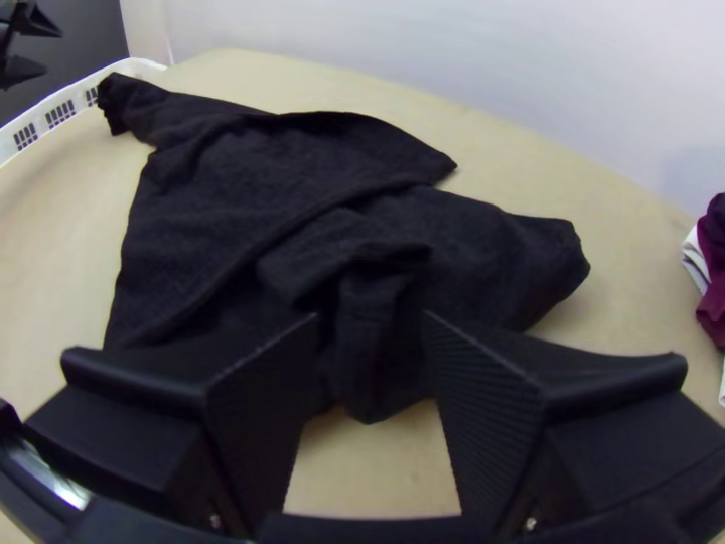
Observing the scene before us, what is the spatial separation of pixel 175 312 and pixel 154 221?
0.100 m

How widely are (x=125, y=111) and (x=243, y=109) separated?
18.3 cm

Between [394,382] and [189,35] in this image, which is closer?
[394,382]

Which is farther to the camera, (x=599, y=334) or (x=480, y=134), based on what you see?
(x=480, y=134)

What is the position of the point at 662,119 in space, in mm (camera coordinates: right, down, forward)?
(379, -179, 279)

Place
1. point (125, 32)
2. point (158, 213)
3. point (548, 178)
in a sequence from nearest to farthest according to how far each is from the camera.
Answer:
1. point (158, 213)
2. point (548, 178)
3. point (125, 32)

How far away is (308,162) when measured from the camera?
273 millimetres

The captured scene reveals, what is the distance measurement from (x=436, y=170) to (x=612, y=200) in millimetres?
188

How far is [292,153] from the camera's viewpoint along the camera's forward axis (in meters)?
0.281

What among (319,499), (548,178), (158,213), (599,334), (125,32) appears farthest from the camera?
(125,32)

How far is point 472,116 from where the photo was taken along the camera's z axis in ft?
1.223

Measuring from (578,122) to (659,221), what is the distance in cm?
18.9

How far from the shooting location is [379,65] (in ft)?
1.660

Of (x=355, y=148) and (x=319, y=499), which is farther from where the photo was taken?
(x=355, y=148)

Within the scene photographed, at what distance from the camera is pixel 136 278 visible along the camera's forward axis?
199mm

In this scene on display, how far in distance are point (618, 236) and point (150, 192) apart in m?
0.418

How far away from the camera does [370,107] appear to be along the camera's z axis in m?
0.379

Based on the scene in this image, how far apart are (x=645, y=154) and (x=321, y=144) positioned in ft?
1.359

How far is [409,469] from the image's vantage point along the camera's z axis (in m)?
0.146

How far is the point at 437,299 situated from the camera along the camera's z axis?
0.156m

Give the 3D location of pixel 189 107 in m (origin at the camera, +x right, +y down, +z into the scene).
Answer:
(-0.202, -0.183, 0.329)

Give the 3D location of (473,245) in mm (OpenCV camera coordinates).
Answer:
(60, -14, 181)

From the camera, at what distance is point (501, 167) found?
0.301 metres
